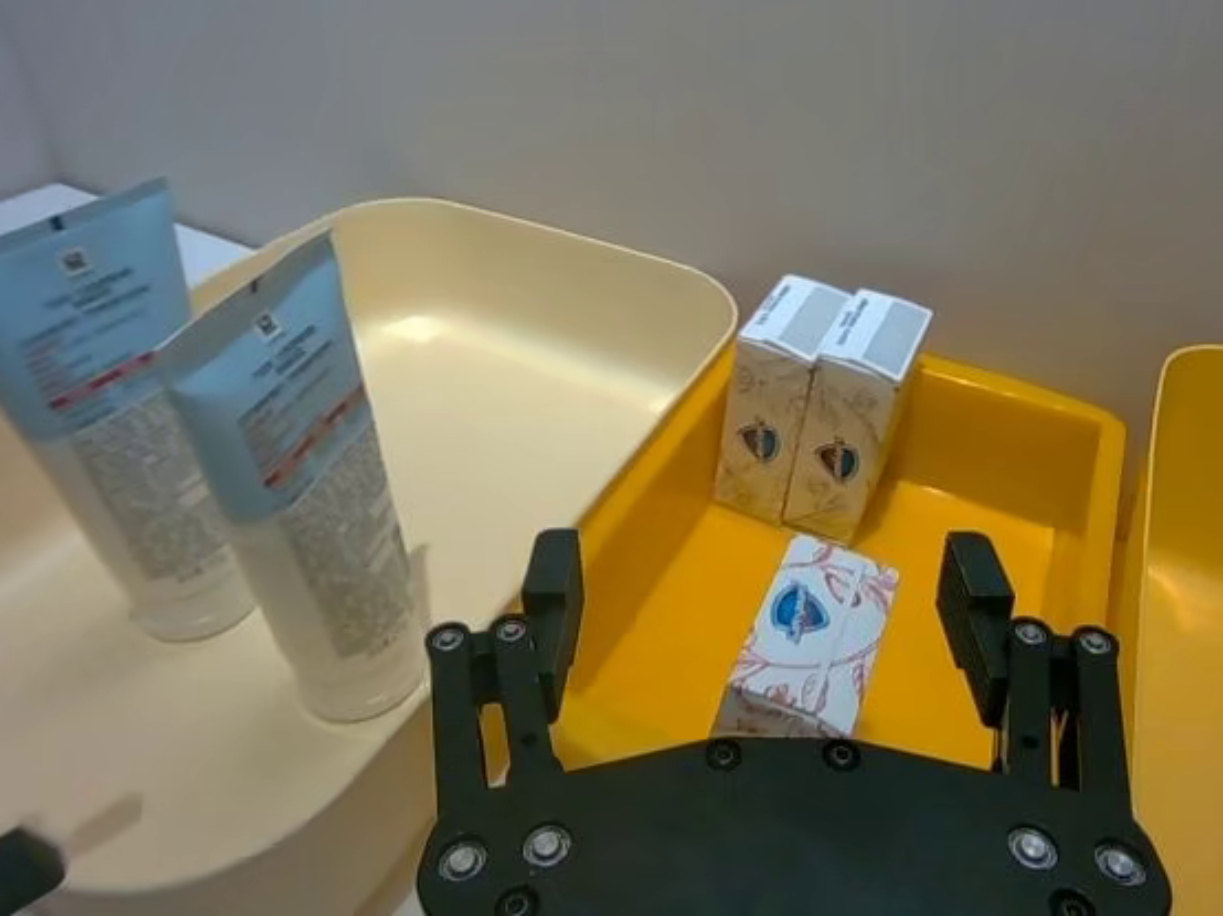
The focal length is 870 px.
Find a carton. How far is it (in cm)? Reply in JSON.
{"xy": [866, 358], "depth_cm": 35.0}
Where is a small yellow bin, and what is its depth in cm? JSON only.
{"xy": [1003, 458], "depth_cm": 41.4}
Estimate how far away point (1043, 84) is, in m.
0.336
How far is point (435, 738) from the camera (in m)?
0.130
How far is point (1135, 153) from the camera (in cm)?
33.5
